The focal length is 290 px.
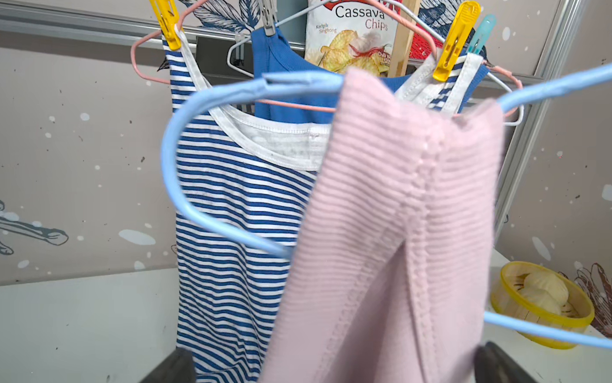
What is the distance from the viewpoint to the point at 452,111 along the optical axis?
0.242 m

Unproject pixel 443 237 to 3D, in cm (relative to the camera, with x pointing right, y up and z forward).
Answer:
(3.5, -1.1, 7.2)

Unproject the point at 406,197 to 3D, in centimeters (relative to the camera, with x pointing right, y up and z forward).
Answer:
(2.4, -0.1, 6.9)

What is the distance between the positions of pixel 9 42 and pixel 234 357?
21.16 inches

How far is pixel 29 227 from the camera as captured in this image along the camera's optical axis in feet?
1.888

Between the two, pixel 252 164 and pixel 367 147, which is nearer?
pixel 367 147

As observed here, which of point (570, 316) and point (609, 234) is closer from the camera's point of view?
point (570, 316)

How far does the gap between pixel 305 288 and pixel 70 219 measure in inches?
26.52

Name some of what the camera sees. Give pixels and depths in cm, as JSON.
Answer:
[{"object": "yellow container", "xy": [542, 304], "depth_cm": 51.4}]

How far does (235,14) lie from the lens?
0.532 metres

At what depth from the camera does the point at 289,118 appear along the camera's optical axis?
0.387 m

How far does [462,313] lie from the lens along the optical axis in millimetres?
79

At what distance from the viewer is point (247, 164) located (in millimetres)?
323

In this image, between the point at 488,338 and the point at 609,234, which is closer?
the point at 488,338

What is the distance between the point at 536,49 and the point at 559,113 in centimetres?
15.8

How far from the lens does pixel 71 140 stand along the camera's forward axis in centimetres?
54.1

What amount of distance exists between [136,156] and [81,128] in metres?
0.089

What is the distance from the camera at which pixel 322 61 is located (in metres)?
0.496
